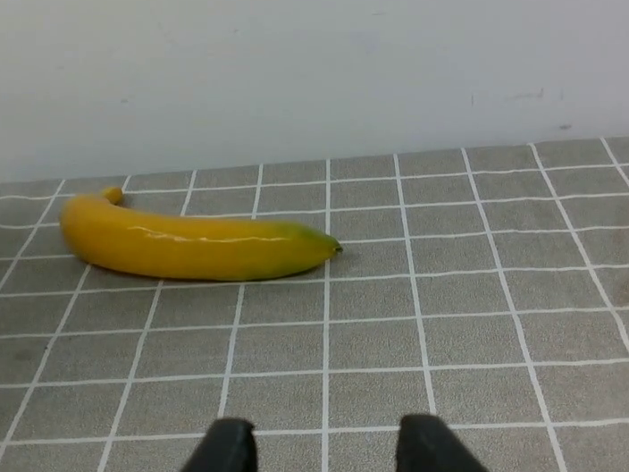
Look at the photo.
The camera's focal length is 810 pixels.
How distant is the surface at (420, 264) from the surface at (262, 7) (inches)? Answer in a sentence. As the crow flies, the surface at (262, 7) to the surface at (420, 264) is 7.6 inches.
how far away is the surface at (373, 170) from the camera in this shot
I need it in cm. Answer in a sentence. The surface at (373, 170) lies at roughly 53.8 centimetres from the camera.
